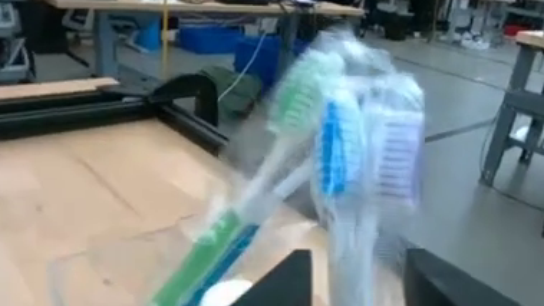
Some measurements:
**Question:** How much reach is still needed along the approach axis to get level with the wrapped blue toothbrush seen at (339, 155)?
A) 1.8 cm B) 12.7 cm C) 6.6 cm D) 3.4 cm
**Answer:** D)

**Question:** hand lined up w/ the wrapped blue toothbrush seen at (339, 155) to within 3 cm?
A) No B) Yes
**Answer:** B)

